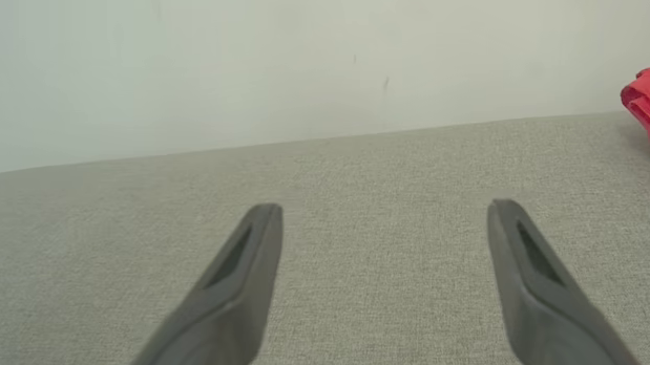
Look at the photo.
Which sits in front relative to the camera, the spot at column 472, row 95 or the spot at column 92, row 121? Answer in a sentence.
In the depth comparison of the spot at column 472, row 95 and the spot at column 92, row 121, the closer one is the spot at column 472, row 95.
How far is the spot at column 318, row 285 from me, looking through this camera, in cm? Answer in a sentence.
The spot at column 318, row 285 sits 30.6 centimetres from the camera.
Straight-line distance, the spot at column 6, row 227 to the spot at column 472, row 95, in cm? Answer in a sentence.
Taking depth into account, the spot at column 6, row 227 and the spot at column 472, row 95 are 50.0 centimetres apart.
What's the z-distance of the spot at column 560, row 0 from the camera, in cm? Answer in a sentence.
The spot at column 560, row 0 has a depth from the camera of 54.6 centimetres.
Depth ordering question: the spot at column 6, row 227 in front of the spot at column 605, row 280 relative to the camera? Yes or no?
No
